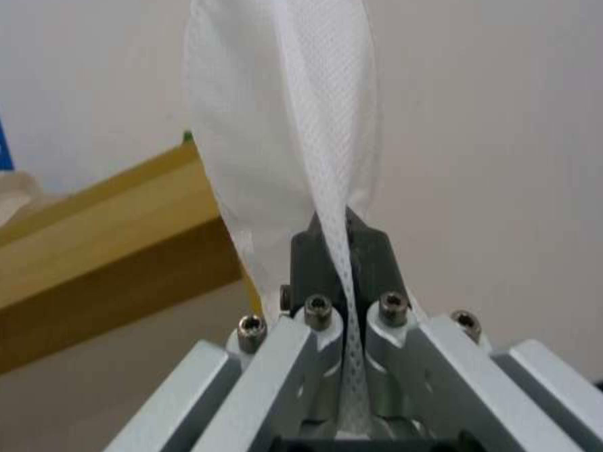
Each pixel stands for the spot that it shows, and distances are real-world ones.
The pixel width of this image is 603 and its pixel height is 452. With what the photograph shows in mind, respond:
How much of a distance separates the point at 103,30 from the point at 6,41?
0.32 metres

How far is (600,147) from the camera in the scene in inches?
33.81

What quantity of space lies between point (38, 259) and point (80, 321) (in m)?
0.50

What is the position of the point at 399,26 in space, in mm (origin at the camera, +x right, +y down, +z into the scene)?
(270, -411, 893)

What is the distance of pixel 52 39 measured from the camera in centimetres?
98.3

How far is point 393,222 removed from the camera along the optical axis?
0.95 meters

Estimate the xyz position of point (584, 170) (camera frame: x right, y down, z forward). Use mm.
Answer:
(763, -111, 869)

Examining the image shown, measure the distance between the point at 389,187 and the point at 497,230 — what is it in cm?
31.4

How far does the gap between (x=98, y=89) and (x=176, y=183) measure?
692mm

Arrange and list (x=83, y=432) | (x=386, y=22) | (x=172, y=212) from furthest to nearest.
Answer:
(x=83, y=432) → (x=386, y=22) → (x=172, y=212)

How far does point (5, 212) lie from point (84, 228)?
43.5 cm

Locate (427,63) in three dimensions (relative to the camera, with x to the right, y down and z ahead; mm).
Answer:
(348, -335, 897)

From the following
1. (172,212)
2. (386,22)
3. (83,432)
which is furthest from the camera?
(83,432)

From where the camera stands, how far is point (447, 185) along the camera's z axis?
0.92m

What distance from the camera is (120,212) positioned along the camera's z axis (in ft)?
1.75

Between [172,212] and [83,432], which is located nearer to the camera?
[172,212]

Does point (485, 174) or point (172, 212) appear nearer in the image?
point (172, 212)

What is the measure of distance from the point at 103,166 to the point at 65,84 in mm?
216

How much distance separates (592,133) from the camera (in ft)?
2.82

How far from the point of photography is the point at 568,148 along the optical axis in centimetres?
87.0

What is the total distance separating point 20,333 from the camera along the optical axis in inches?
39.50

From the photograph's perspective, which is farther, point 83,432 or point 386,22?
point 83,432

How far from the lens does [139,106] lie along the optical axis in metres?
0.97
